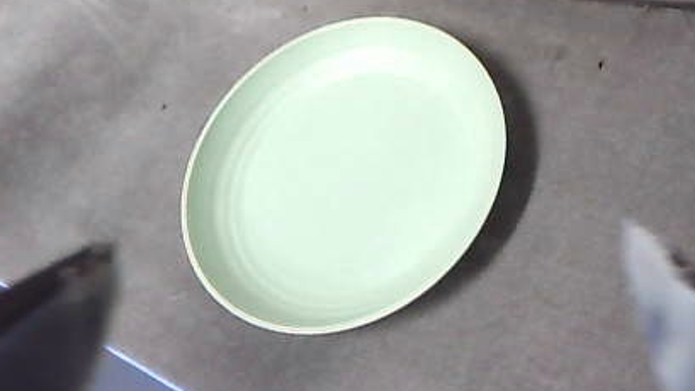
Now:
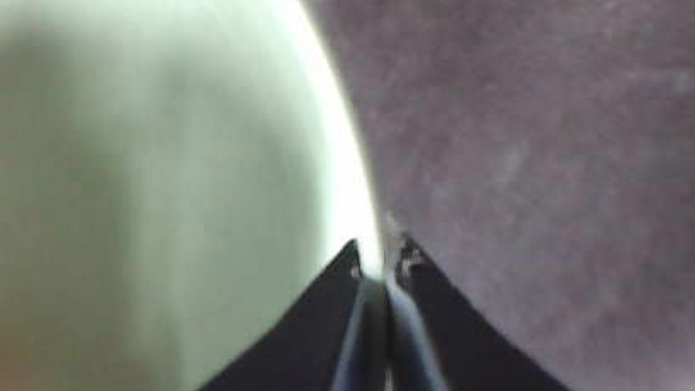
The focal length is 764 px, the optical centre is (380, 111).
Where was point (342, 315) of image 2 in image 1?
on the gripper
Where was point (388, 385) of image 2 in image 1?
on the gripper
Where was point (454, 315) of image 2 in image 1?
on the gripper
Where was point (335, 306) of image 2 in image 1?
on the gripper
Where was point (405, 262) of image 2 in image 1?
on the gripper
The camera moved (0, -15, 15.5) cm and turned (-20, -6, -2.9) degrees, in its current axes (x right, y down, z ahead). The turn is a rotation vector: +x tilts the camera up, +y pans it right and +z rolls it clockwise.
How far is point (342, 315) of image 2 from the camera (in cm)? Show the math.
In image 1: it moves with the camera, so can't triangulate
Estimated depth ~ 10.1 cm
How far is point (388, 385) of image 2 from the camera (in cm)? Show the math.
In image 1: it moves with the camera, so can't triangulate
Estimated depth ~ 12.0 cm
